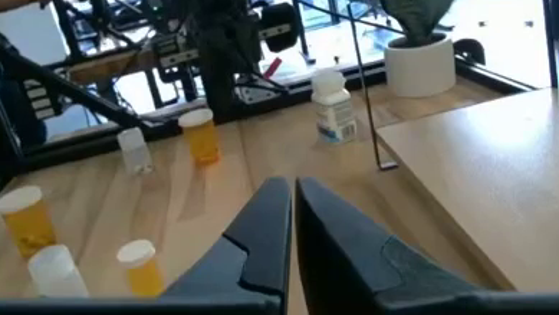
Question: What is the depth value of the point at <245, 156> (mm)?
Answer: 643

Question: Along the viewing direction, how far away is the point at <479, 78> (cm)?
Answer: 68.9

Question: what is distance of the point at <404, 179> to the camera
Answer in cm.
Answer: 50.2

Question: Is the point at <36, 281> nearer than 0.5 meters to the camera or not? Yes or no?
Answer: yes

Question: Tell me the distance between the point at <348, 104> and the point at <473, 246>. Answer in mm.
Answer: 312

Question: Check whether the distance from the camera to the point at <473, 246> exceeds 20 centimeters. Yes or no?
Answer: yes

